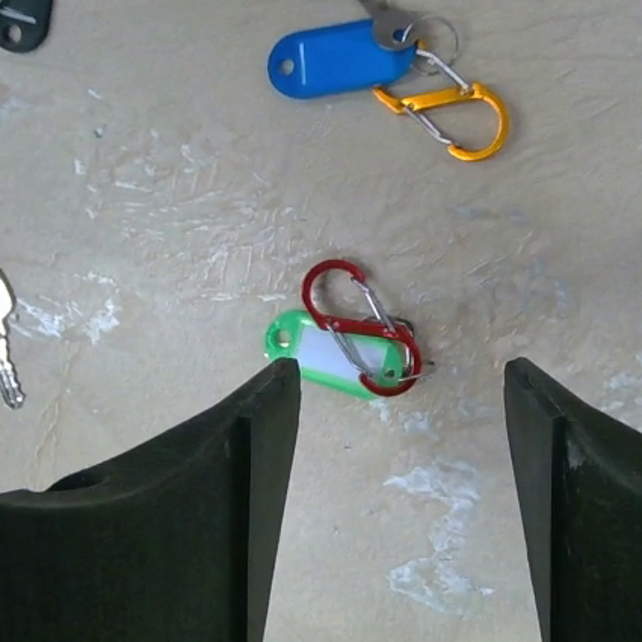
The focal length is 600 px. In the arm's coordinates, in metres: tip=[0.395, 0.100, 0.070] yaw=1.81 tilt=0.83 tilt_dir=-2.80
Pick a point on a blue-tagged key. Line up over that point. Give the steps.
Blue-tagged key: pixel (330, 59)
Going straight down, the gripper lands at: (419, 346)
Offset right in the picture ≈ -0.028 m
Offset up in the picture ≈ 0.092 m
Picture right, in the arm's axes = (cos(yaw), sin(yaw)) = (cos(1.81), sin(1.81)) = (-0.237, 0.972)
Picture up, in the arm's axes = (-sin(yaw), cos(yaw)) = (-0.972, -0.237)
Move = offset right × picture right + offset up × picture up = -0.028 × (-0.237, 0.972) + 0.092 × (-0.972, -0.237) = (-0.083, -0.049) m
New position = tip + move = (0.395, 0.100) + (-0.083, -0.049) = (0.312, 0.051) m
Length of the move = √((-0.083)² + (-0.049)²) = 0.096 m
Lined up to begin with (within 0.02 m)? 0.096 ≥ 0.02, so no
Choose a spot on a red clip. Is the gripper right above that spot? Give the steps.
Red clip: pixel (381, 327)
Going straight down, the gripper lands at: (419, 346)
Offset right in the picture ≈ -0.013 m
Offset up in the picture ≈ 0.006 m
Picture right, in the arm's axes = (cos(yaw), sin(yaw)) = (cos(1.81), sin(1.81)) = (-0.237, 0.972)
Picture up, in the arm's axes = (-sin(yaw), cos(yaw)) = (-0.972, -0.237)
Move = offset right × picture right + offset up × picture up = -0.013 × (-0.237, 0.972) + 0.006 × (-0.972, -0.237) = (-0.003, -0.014) m
New position = tip + move = (0.395, 0.100) + (-0.003, -0.014) = (0.392, 0.086) m
Length of the move = √((-0.003)² + (-0.014)²) = 0.014 m
Lined up (within 0.02 m)? 0.014 < 0.02, so yes
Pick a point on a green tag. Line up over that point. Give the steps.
Green tag: pixel (293, 337)
Going straight down, the gripper lands at: (419, 346)
Offset right in the picture ≈ -0.044 m
Offset up in the picture ≈ 0.002 m
Picture right, in the arm's axes = (cos(yaw), sin(yaw)) = (cos(1.81), sin(1.81)) = (-0.237, 0.972)
Picture up, in the arm's axes = (-sin(yaw), cos(yaw)) = (-0.972, -0.237)
Move = offset right × picture right + offset up × picture up = -0.044 × (-0.237, 0.972) + 0.002 × (-0.972, -0.237) = (0.008, -0.043) m
New position = tip + move = (0.395, 0.100) + (0.008, -0.043) = (0.403, 0.057) m
Length of the move = √(0.008² + (-0.043)²) = 0.044 m
Lined up to begin with (within 0.02 m)? 0.044 ≥ 0.02, so no
